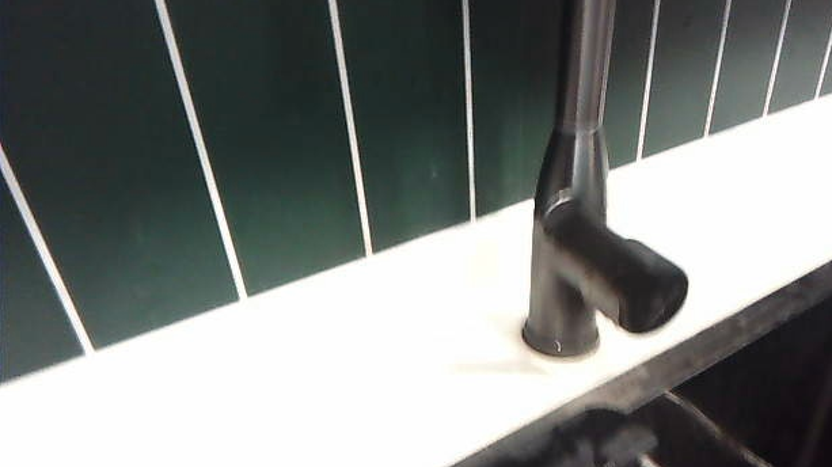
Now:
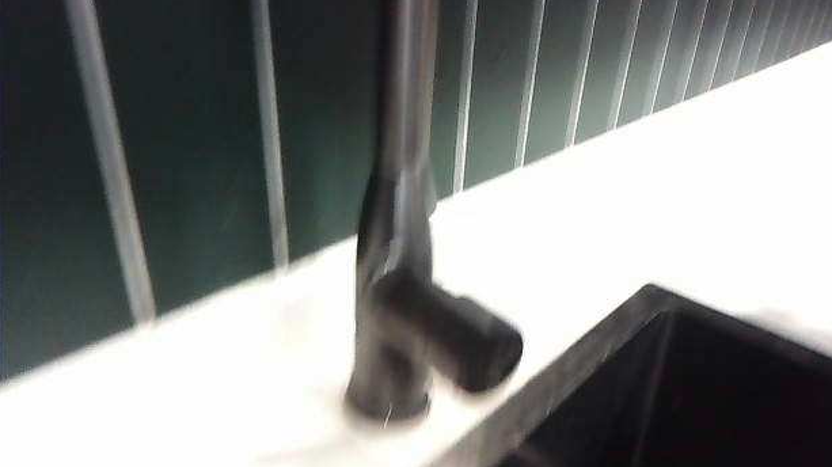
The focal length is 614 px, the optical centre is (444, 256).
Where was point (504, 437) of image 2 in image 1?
[669, 375]
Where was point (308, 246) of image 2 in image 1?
[496, 205]
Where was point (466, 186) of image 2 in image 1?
[645, 154]
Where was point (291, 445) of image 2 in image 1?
[475, 363]
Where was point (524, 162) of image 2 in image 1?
[709, 132]
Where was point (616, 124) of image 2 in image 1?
[818, 93]
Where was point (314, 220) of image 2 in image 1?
[499, 183]
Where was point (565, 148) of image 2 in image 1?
[756, 118]
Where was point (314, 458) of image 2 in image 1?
[494, 374]
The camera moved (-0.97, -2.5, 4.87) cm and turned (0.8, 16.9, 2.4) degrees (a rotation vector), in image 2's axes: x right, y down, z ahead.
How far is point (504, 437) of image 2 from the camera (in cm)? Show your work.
In image 1: (669, 375)
Lens distortion: small
Corrected for the turn = (669, 375) rotated by (-0.8, -16.9, -2.4) degrees = (484, 371)
Shift in y = 371 - 437 = -66 px
Pixels from centre = 371 - 256 = 115 px
Depth = (focal length · move down - pixels from centre · move ahead) / shift = (614 · (-2.5) - 115 · 4.87) / (-66) = (-1535 - 560.05) / (-66) = -2095.05 / (-66) = 31.7 cm
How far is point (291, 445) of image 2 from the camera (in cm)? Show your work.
In image 1: (475, 363)
Lens distortion: small
Corrected for the turn = (475, 363) rotated by (-0.8, -16.9, -2.4) degrees = (296, 378)
Shift in y = 378 - 445 = -67 px
Pixels from centre = 378 - 256 = 122 px
Depth = (focal length · move down - pixels from centre · move ahead) / shift = (614 · (-2.5) - 122 · 4.87) / (-67) = (-1535 - 594.14) / (-67) = -2129.14 / (-67) = 31.8 cm
